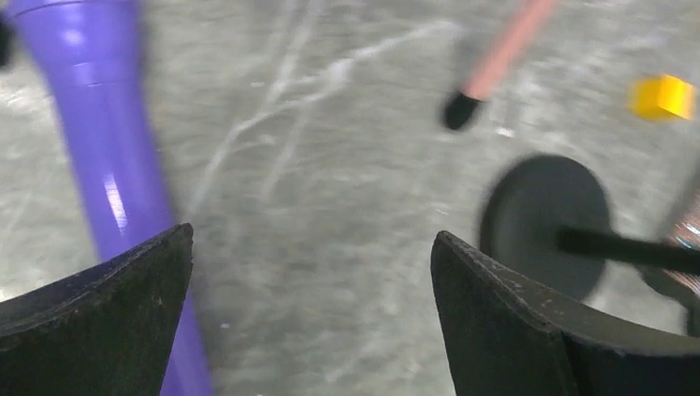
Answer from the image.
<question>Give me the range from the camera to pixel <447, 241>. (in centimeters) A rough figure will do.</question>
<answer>13 cm</answer>
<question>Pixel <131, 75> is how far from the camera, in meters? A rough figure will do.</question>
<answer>0.18 m</answer>
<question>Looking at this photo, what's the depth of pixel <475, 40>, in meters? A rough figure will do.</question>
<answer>0.29 m</answer>
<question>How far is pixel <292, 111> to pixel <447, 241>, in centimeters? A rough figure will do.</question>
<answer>14 cm</answer>
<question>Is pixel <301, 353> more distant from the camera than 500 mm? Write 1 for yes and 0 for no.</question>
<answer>0</answer>
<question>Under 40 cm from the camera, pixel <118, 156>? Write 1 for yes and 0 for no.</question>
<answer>1</answer>
